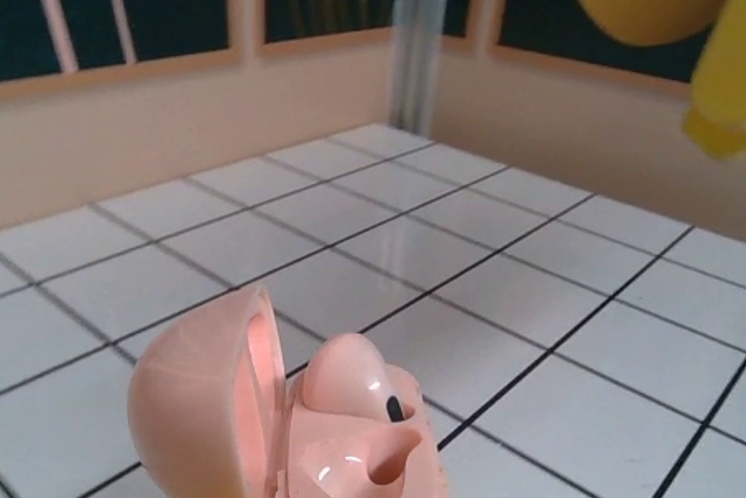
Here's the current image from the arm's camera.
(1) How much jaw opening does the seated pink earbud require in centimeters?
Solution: 1.2
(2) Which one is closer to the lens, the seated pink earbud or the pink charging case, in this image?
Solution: pink charging case
